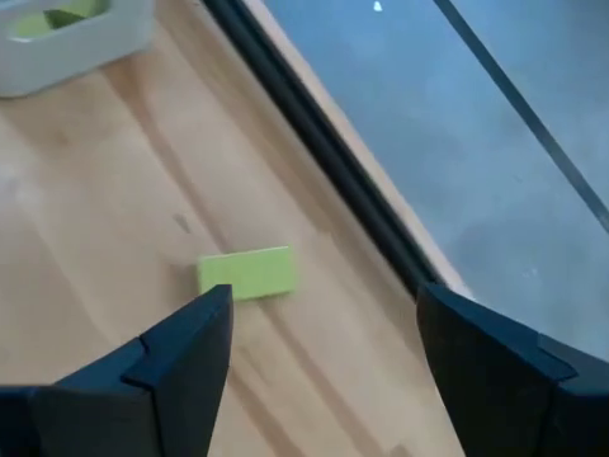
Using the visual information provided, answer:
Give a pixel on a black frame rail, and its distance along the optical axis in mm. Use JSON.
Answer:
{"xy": [320, 140], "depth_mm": 309}

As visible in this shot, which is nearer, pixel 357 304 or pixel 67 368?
pixel 67 368

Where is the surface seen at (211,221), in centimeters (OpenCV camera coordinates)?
(-6.4, -0.5, 28.0)

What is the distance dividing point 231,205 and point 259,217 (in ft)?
0.07

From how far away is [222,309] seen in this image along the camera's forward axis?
0.09m

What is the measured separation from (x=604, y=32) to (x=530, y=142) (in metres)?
0.76

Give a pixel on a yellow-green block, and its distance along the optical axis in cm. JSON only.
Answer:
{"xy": [246, 274], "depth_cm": 26.0}

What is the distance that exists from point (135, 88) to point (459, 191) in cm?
130.9

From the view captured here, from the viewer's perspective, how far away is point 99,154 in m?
0.27

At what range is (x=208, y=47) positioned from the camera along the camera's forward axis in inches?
12.32

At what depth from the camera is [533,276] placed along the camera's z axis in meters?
1.43

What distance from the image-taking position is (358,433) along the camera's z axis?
274mm

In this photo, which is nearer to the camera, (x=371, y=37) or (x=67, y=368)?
(x=67, y=368)

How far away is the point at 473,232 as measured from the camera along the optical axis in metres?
1.40

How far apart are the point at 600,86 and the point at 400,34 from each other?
0.92 metres

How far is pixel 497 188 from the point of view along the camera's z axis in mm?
1473

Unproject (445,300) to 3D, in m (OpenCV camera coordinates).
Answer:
(0.032, 0.016, 0.094)

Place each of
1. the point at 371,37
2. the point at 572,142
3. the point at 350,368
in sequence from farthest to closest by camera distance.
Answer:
the point at 572,142 → the point at 371,37 → the point at 350,368

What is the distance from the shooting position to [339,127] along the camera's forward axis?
309 millimetres
